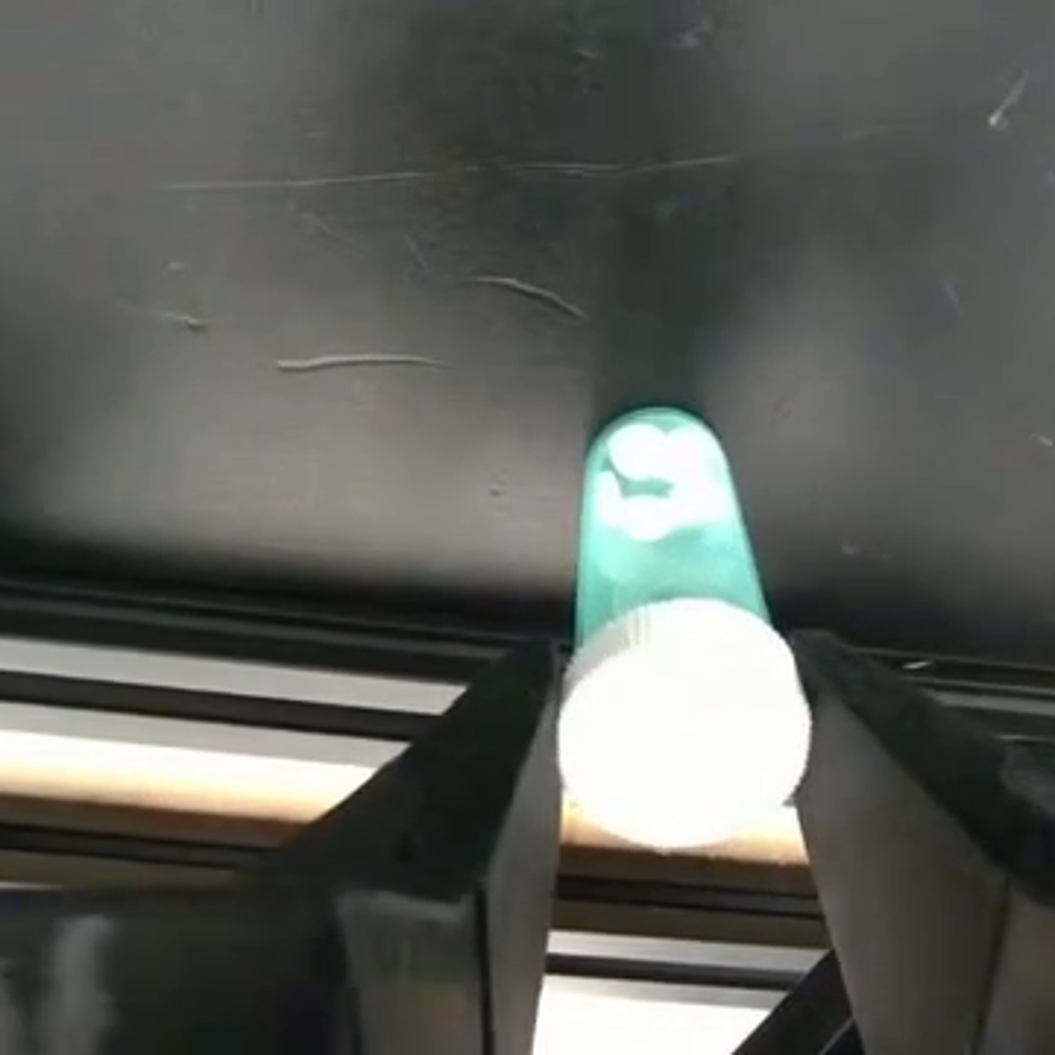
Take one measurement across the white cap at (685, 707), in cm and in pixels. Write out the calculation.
Actual size ≈ 2.3 cm
Endpoints: (685, 602), (685, 845)
Size in the image = 845 - 602 = 243 px
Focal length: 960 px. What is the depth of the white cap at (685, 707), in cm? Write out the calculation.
Depth = focal length · actual size / size in the image = 960 · 2.3 / 243 = 9.1 cm
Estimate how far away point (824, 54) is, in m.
0.12
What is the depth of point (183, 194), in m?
0.13
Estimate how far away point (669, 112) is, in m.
0.12
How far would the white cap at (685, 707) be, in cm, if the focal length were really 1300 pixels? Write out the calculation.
Depth = focal length · actual size / size in the image = 1300 · 2.3 / 243 = 12.3 cm
